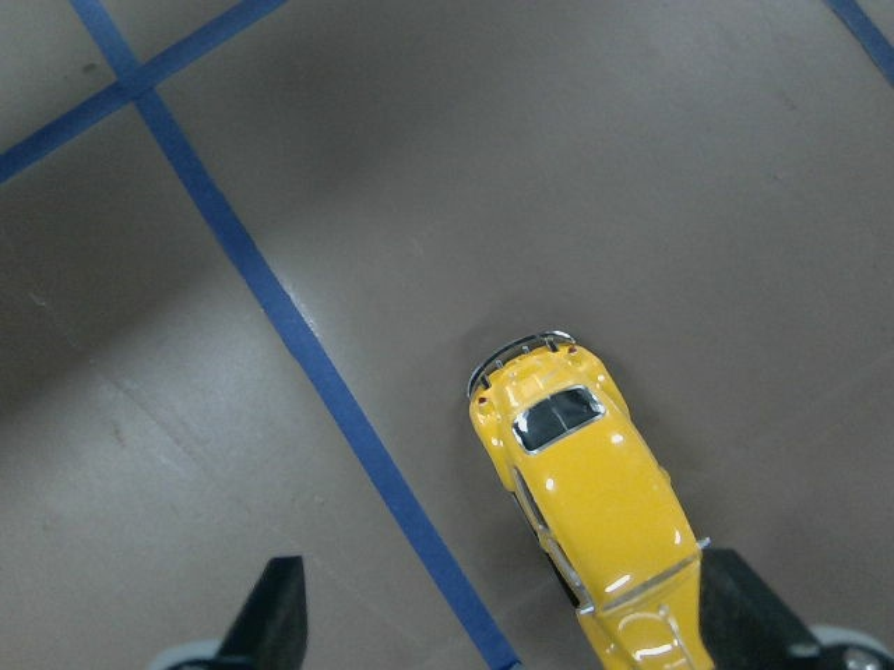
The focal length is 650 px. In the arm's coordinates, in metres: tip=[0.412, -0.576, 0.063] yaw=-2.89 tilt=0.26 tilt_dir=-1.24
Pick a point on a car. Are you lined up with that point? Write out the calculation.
Car: at (563, 443)
Where the gripper would land: (490, 533)
Error right in the image ≈ 0.021 m
Error up in the image ≈ 0.031 m
Image right, in the arm's axes = (cos(yaw), sin(yaw)) = (cos(-2.89), sin(-2.89)) = (-0.969, -0.249)
Image up, in the arm's axes = (-sin(yaw), cos(yaw)) = (0.249, -0.969)
Move = error right × image right + error up × image up = 0.021 × (-0.969, -0.249) + 0.031 × (0.249, -0.969) = (-0.013, -0.035) m
Goal = tip + move = (0.412, -0.576) + (-0.013, -0.035) = (0.399, -0.611) m
Length of the move = √((-0.013)² + (-0.035)²) = 0.037 m
Lined up (within 0.02 m)? 0.037 ≥ 0.02, so no
